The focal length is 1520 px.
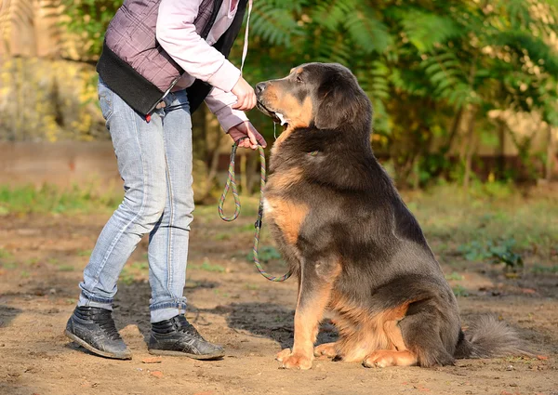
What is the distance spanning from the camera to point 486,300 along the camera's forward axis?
1216 cm

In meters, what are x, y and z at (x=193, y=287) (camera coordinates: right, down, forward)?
(-0.72, 0.76, 12.84)

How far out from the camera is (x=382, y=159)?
24.5 metres

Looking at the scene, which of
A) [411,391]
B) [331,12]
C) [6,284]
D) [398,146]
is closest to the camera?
[411,391]

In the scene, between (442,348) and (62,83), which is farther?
(62,83)

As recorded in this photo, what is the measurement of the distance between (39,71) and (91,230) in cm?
463

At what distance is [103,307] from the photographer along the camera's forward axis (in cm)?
824

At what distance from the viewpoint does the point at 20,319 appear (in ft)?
32.8

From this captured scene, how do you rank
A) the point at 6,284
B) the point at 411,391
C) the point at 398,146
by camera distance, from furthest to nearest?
the point at 398,146 > the point at 6,284 > the point at 411,391

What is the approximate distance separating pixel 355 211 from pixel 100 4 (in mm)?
13426

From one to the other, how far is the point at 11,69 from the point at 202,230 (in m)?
4.78

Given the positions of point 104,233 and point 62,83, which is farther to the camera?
point 62,83

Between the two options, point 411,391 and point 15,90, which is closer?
point 411,391

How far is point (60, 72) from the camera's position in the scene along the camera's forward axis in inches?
862

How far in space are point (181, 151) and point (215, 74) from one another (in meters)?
0.81

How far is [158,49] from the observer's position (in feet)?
25.8

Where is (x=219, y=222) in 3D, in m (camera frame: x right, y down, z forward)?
(-0.75, 0.32, 19.39)

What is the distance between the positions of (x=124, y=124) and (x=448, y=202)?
14.2 m

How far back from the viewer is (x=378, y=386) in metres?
7.53

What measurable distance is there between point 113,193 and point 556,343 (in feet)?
43.2

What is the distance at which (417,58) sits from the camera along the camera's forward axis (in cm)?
2122

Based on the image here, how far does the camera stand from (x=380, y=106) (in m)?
20.2

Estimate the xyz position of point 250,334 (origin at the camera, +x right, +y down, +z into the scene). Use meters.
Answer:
(-0.19, 0.90, 9.96)
